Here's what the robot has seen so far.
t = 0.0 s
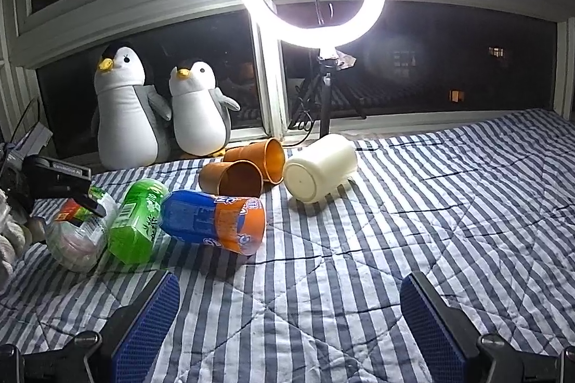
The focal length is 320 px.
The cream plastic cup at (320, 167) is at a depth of 43.3 centimetres.
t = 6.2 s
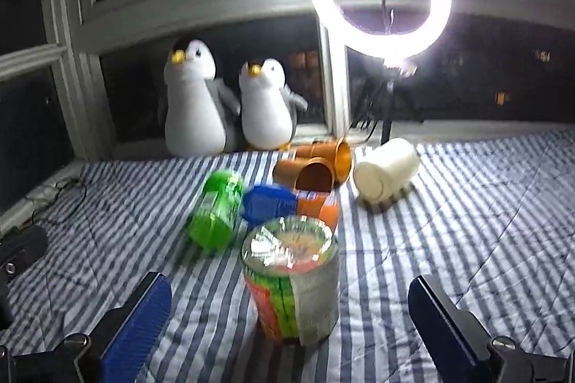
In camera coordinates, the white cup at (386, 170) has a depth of 46.4 centimetres.
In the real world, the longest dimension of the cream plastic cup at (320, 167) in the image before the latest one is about 12.2 centimetres.
